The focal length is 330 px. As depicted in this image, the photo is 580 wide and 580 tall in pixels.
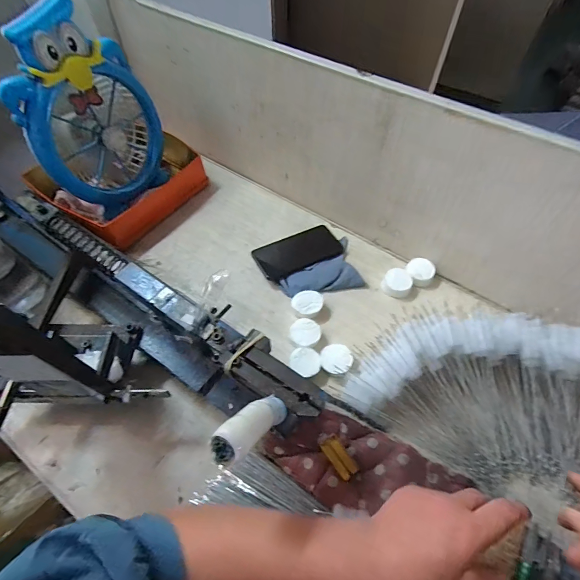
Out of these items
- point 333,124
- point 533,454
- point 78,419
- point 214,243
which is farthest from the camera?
point 214,243

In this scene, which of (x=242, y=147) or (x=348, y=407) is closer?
(x=348, y=407)

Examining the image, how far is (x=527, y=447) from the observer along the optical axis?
0.415 metres

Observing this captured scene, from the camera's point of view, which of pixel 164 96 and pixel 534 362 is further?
pixel 164 96

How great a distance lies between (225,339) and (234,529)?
0.175 meters

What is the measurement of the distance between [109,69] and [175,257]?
0.327m

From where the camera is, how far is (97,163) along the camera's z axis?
2.091 feet

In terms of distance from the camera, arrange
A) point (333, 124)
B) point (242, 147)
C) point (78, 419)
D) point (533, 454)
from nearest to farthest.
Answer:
point (533, 454) < point (78, 419) < point (333, 124) < point (242, 147)

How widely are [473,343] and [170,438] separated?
0.430m

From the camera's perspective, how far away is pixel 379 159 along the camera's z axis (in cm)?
52.8

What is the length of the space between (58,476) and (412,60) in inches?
56.47

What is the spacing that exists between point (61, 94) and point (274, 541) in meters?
0.669

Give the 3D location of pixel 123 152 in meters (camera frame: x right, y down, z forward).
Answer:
(-0.329, -0.272, 0.692)

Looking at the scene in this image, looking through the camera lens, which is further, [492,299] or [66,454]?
[492,299]

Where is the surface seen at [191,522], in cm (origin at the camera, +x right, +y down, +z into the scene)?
(-7.9, 18.7, 26.1)

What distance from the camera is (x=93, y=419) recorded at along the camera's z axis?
18.51 inches

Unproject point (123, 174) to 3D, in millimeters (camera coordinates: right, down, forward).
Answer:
(-342, -237, 719)

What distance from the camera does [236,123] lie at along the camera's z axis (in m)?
0.680

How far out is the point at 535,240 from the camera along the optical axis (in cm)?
45.3

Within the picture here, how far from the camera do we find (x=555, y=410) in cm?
41.7

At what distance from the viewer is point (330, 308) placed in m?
0.557

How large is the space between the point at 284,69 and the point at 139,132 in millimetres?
351

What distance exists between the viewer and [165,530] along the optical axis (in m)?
0.257
